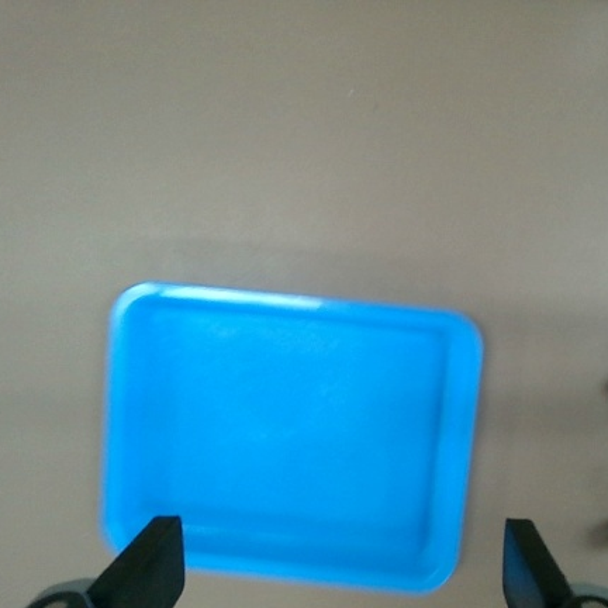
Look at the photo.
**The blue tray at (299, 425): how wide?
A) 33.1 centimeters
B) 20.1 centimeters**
A)

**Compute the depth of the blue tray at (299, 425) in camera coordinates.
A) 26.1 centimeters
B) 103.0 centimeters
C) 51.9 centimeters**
C)

